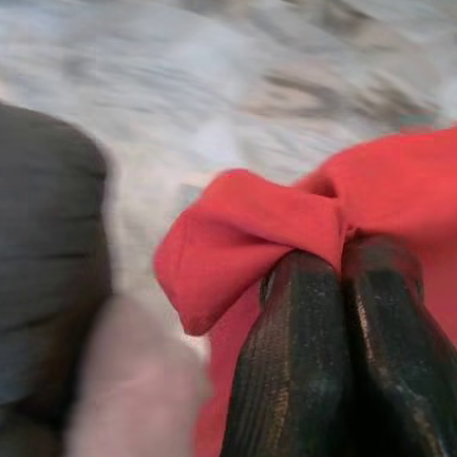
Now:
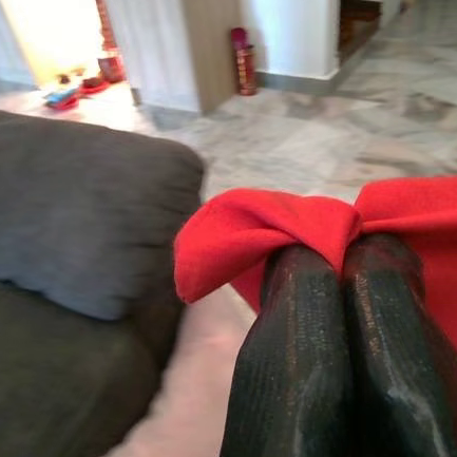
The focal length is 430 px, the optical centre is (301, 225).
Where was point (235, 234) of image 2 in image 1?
moved
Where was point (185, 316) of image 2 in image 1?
[89, 353]
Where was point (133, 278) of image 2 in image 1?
[21, 377]
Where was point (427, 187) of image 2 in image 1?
moved
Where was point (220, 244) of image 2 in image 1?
moved
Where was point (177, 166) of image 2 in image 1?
[75, 183]
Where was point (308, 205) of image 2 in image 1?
moved
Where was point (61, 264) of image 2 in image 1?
out of view
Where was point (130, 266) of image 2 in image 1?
[14, 364]
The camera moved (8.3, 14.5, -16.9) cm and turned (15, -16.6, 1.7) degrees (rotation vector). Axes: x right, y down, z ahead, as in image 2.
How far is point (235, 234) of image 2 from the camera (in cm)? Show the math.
In image 1: it moved, so can't triangulate
Depth ≈ 8.7 cm
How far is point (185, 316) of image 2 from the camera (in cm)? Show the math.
In image 1: (89, 353)
Lens distortion: small
Corrected for the turn = (89, 353) rotated by (-15, 16.6, -1.7) degrees = (219, 474)
Parallax in y = 474 − 316 = 158 px
Pixels from centre = 474 − 225 = 249 px
Depth = (focal length × move down − pixels from centre × move ahead) / parallax = (430 × 14.5 − 249 × (-16.9)) / 158 = (6235 − (-4208.1)) / 158 = 10443.1 / 158 = 66.1 cm
